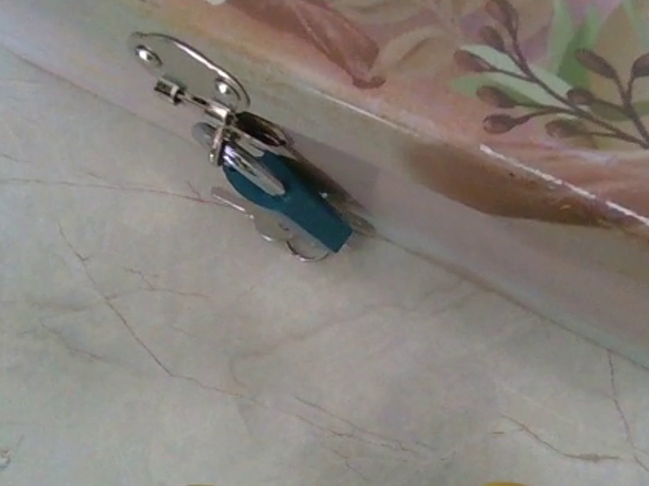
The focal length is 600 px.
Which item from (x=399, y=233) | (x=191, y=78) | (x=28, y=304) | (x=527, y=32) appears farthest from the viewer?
(x=28, y=304)

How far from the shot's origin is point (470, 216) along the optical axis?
0.331ft

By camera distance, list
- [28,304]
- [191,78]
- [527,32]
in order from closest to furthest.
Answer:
[527,32] → [191,78] → [28,304]

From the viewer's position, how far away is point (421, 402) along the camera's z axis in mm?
154

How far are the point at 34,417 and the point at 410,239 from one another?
119 millimetres

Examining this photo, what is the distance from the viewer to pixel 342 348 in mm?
161

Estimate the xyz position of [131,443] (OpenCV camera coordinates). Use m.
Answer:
(-0.054, 0.056, 0.164)

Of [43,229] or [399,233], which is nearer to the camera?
[399,233]

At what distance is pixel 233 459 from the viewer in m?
0.158

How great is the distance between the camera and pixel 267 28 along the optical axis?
3.50 inches

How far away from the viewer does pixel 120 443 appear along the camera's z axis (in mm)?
165

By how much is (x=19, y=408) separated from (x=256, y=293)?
7.8cm

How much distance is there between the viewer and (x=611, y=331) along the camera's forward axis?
0.130 meters

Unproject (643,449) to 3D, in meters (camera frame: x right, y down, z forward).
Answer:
(0.078, 0.051, 0.141)

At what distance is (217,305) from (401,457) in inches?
2.57

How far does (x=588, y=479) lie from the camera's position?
0.142 meters

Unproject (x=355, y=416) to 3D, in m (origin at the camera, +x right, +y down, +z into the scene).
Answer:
(0.008, 0.046, 0.156)

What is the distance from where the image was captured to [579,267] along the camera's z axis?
97mm

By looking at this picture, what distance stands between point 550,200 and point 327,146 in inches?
1.58

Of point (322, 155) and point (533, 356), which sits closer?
point (322, 155)

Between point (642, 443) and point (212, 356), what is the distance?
0.371ft

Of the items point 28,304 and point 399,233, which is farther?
point 28,304

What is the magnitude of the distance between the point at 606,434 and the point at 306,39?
0.119 m
